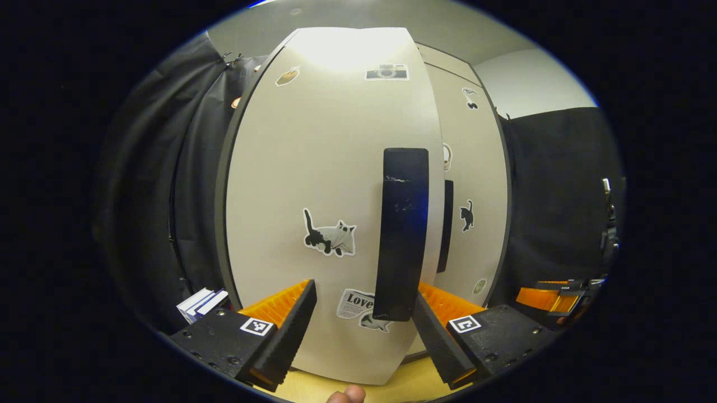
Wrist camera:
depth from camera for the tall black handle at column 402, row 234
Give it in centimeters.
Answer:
Close to 11.2 cm.
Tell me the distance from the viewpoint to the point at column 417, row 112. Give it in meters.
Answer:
Its depth is about 0.137 m.
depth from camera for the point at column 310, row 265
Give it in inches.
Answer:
The camera is 5.9 in from the point at column 310, row 265.
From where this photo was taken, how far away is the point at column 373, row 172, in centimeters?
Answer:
Looks like 14.3 cm.
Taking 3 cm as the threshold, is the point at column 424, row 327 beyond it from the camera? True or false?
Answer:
True.
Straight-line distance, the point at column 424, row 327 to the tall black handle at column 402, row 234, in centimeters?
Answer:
About 7.2 cm apart.
